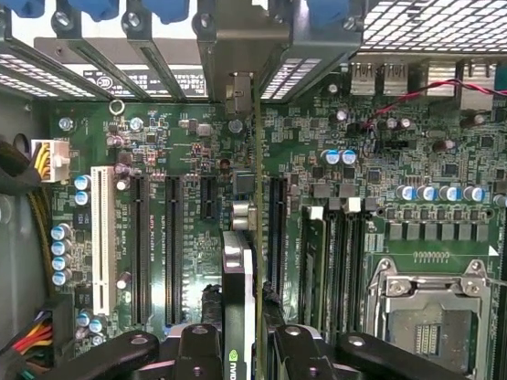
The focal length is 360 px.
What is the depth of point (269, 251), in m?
0.22
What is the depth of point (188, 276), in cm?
21.9
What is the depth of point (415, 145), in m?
0.21
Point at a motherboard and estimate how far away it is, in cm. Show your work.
Pixel: (385, 213)
Edge pixels: (70, 229), (504, 241)
Apparent span = √((504 - 70)² + (241 - 229)²) = 434 px
Real span ≈ 26.3 cm
Distance from the camera = focal length · real span / apparent span = 360 · 26.3 / 434 = 21.8 cm
